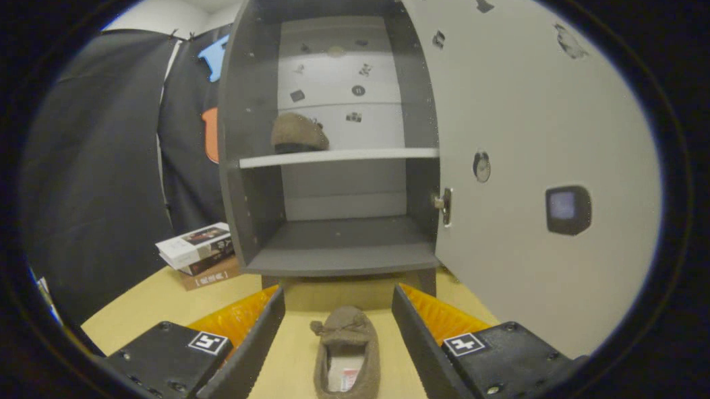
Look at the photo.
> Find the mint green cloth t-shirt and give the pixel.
Not in the image.
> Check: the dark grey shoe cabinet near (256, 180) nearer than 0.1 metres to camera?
No.
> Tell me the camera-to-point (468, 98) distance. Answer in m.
0.098
